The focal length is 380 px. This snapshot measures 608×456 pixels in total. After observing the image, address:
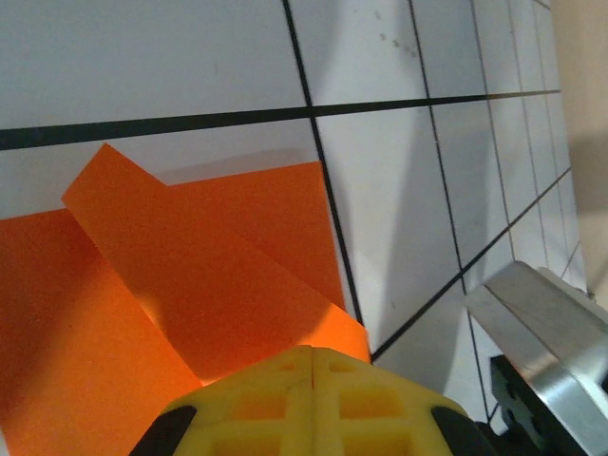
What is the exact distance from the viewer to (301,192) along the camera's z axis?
0.422 feet

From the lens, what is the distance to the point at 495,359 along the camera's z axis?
16.3 centimetres

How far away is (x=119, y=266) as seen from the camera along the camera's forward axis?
0.077 m

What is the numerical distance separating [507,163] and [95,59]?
30.0 centimetres

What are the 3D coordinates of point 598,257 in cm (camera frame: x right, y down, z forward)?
(43.4, 4.0, 54.4)

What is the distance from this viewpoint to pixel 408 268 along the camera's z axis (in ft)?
0.584

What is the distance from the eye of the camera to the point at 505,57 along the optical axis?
315mm

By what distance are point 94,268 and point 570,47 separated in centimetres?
63.5

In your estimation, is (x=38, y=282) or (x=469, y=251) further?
(x=469, y=251)

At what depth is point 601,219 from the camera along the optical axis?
52.9 centimetres

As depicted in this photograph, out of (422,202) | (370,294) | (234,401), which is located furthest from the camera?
(422,202)

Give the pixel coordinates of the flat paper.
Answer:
[191, 275]

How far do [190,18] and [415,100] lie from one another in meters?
0.128

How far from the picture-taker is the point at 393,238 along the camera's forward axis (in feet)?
0.558

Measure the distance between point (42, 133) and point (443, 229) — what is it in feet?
0.611

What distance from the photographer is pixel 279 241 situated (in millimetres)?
121

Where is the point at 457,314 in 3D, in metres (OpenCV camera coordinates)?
(0.089, 0.048, 0.213)

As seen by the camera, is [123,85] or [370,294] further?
[370,294]
